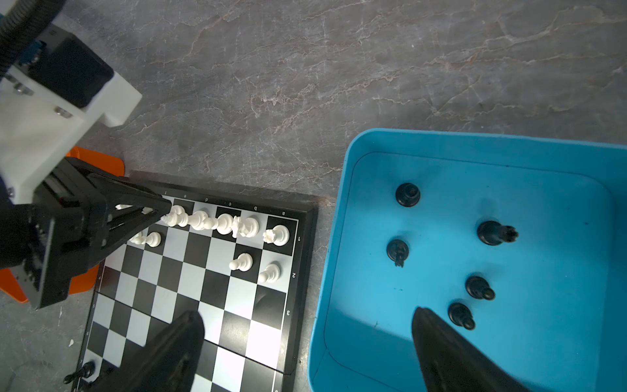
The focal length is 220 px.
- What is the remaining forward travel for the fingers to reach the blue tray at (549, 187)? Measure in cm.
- about 8.6 cm
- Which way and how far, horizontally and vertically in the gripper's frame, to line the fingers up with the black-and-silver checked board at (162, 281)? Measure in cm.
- 16.0 cm left, then 10.7 cm down
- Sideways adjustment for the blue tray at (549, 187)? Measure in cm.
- 18.5 cm right
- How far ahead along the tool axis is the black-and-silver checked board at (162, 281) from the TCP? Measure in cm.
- about 12.1 cm
